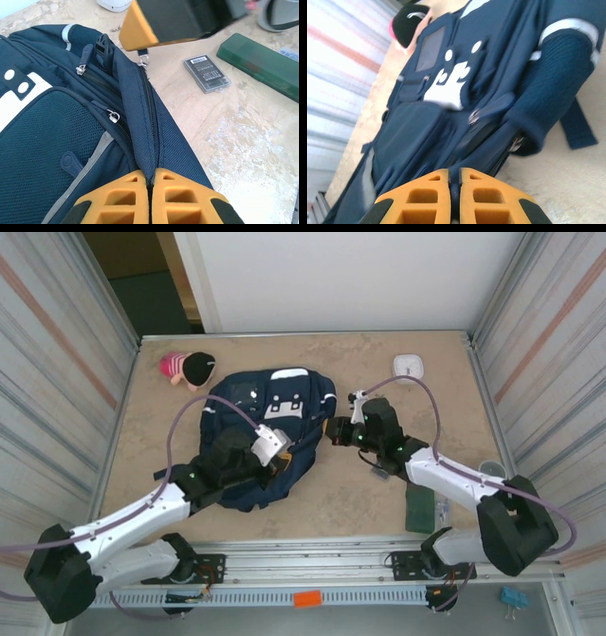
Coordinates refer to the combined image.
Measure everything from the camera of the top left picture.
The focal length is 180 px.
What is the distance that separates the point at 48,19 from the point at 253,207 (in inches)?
22.84

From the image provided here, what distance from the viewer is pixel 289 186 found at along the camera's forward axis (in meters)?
0.248

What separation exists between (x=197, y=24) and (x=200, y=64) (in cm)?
26.9

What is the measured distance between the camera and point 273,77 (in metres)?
0.335

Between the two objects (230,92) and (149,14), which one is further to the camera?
(230,92)

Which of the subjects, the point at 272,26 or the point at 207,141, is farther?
the point at 272,26

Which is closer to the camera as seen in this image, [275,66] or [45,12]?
[275,66]

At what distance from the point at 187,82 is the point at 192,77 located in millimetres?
18

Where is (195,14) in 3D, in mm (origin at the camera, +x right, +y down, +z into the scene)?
(29, -61, 114)

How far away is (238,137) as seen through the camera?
0.944ft

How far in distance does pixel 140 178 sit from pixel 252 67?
36.1 centimetres

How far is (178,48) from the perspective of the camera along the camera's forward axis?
1.339ft

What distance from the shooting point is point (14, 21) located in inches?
17.94

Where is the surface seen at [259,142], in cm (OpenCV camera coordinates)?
(17.3, 4.8, 28.3)

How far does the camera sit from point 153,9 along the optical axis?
12.3 cm

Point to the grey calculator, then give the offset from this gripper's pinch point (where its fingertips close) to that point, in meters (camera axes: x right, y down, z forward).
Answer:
(206,74), offset (0.112, -0.109, 0.263)

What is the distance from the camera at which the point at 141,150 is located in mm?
91

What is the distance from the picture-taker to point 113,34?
435 millimetres
